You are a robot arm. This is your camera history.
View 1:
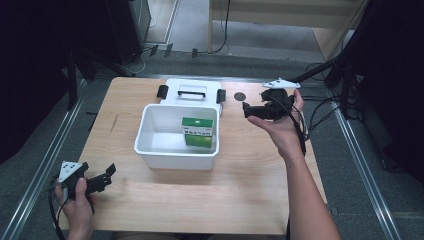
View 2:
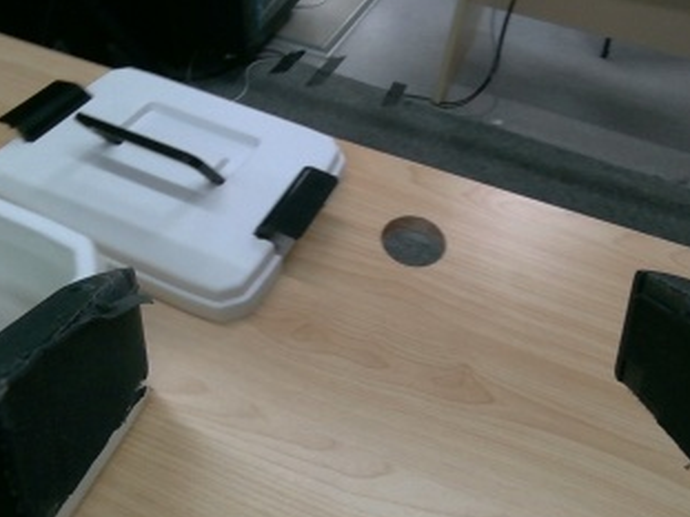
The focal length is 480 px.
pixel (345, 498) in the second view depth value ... 10 inches
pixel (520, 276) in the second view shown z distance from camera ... 14 inches
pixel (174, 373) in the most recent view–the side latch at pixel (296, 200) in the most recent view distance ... 5 inches
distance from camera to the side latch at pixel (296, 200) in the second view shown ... 13 inches
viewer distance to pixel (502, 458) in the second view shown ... 11 inches
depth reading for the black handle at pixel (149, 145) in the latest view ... 13 inches
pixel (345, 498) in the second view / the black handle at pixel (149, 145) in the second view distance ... 10 inches
